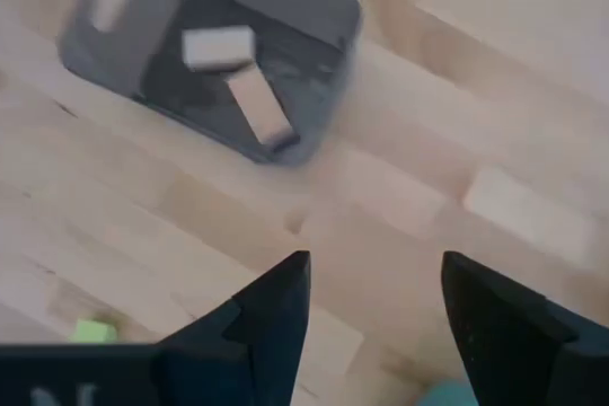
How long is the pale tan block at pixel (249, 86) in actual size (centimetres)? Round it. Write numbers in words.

Seven centimetres

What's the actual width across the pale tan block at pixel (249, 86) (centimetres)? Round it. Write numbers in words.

Three centimetres

